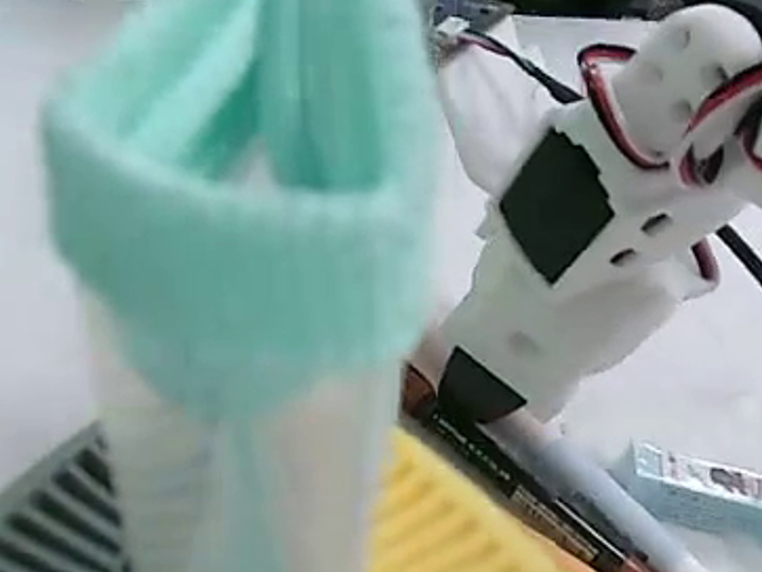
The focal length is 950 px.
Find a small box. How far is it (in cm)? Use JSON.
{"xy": [691, 493], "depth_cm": 28.4}
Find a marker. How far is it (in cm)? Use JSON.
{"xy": [569, 467], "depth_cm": 29.2}
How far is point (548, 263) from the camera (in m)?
0.237
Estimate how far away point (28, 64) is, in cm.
42.2
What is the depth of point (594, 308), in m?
0.246
